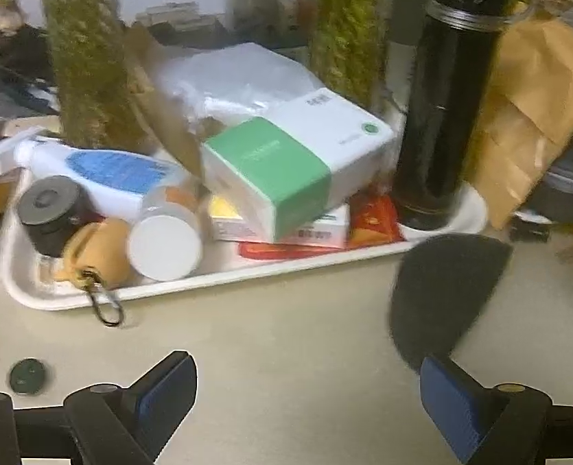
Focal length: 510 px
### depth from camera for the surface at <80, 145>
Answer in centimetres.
Estimated at 47.0 centimetres.

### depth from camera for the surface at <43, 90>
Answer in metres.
The depth is 0.636 metres.

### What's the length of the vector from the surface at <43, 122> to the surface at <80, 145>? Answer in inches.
The distance is about 4.3 inches.

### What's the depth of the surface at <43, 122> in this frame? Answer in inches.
Approximately 21.0 inches.

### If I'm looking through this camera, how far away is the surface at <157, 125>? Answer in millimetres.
The surface at <157, 125> sits about 422 millimetres away.

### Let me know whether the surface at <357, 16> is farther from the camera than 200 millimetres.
yes

